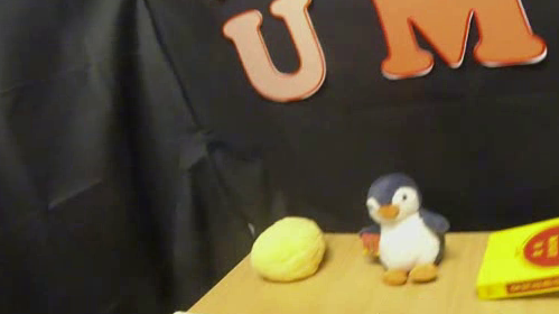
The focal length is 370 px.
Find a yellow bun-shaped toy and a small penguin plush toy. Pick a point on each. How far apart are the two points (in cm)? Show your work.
Yellow bun-shaped toy: at (290, 247), depth ≈ 77.0 cm
Small penguin plush toy: at (410, 230), depth ≈ 65.9 cm
Offset in the image plane ≈ 22.8 cm
Depth offset = 77.0 − 65.9 = 11.1 cm
Straight-line distance = √(offset in the image plane² + depth offset²) = √(22.8² + 11.1²) = 25.4 cm
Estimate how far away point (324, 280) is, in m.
0.761
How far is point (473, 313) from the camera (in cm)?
51.7
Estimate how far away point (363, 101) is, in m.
0.852
